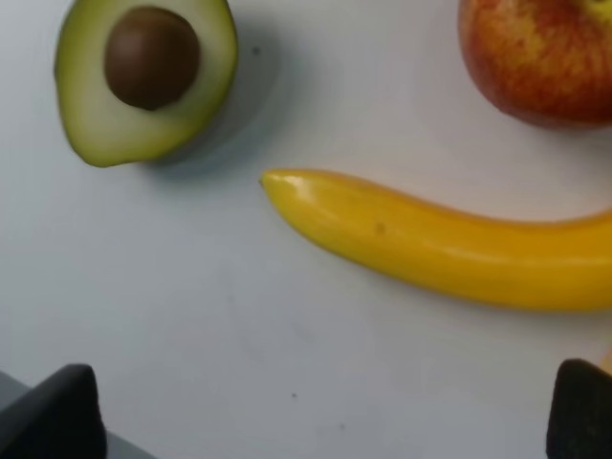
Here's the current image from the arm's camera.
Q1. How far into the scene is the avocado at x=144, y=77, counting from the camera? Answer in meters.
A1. It's 0.213 m away.

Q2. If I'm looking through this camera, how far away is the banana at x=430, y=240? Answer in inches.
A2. Its depth is about 8.6 in.

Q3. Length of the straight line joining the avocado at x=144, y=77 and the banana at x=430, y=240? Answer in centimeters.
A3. It comes to 12.2 cm.

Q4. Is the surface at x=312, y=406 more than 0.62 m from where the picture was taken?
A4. No

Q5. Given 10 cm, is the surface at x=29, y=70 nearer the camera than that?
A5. No

